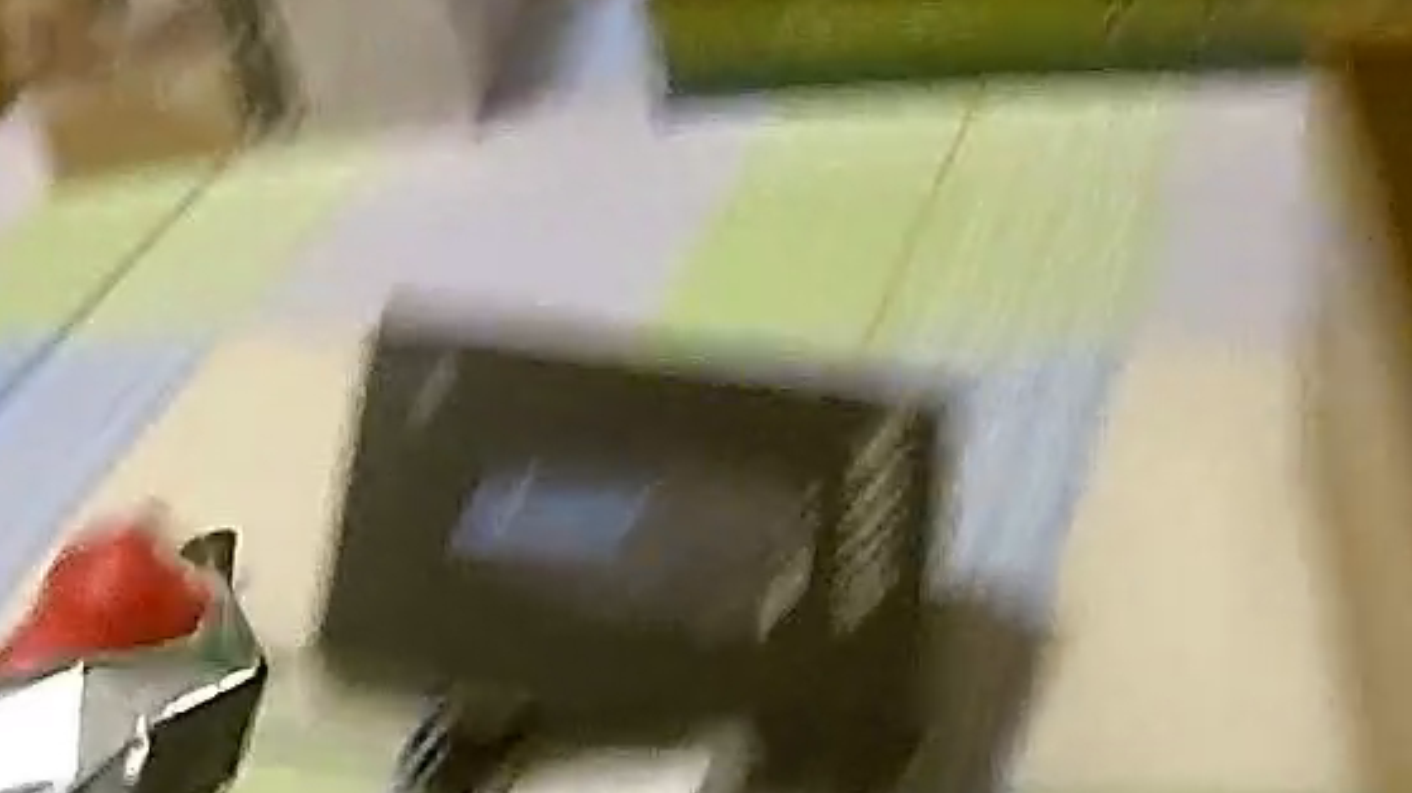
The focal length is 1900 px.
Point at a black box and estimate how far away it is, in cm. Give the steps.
Position in the image: (607, 549)
Endpoints: (343, 514), (927, 601)
Size in pixels = sqrt((927 - 343)^2 + (601 - 514)^2) = 590 px
Real size ≈ 12.0 cm
Distance from the camera = focal length * real size / size in pixels = 1900 * 12.0 / 590 = 38.6 cm
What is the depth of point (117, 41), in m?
0.677
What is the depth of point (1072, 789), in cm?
40.1
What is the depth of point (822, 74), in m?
0.659
